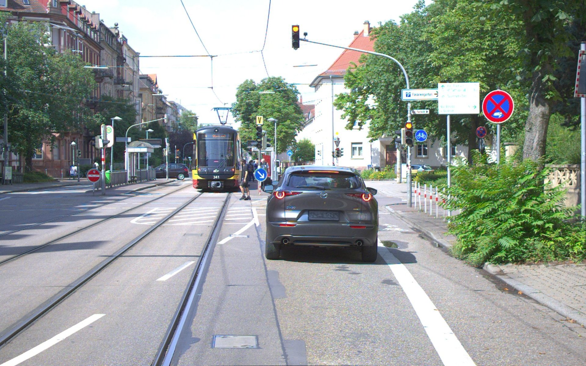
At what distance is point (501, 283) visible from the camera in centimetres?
1503

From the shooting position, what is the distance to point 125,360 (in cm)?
816

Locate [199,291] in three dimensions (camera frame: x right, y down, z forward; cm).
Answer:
(-113, 138, 1293)

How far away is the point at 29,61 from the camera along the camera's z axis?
7767 cm

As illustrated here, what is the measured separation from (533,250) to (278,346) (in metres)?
8.36

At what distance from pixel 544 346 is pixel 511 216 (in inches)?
295

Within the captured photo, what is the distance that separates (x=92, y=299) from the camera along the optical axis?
1161 cm

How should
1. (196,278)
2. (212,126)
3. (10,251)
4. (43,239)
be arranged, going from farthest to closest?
(212,126)
(43,239)
(10,251)
(196,278)

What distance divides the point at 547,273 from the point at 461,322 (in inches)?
208

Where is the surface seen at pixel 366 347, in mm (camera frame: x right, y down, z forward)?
(645, 1423, 8913)

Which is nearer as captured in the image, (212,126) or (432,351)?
(432,351)

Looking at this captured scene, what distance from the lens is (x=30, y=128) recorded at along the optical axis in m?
76.6

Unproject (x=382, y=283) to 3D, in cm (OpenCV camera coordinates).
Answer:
(120, 137, 1382)

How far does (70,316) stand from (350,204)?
6.48 metres

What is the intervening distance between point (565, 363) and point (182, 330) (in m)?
3.46

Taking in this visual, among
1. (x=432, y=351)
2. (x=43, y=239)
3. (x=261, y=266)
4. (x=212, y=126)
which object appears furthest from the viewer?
(x=212, y=126)

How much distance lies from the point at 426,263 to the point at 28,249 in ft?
22.9

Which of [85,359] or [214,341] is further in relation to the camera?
[214,341]

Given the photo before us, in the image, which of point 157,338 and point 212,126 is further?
point 212,126

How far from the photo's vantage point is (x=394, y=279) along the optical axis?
47.1 ft

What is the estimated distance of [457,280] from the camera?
14619 mm

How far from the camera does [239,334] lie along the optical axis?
9473 millimetres

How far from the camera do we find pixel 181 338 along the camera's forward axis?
9402 millimetres
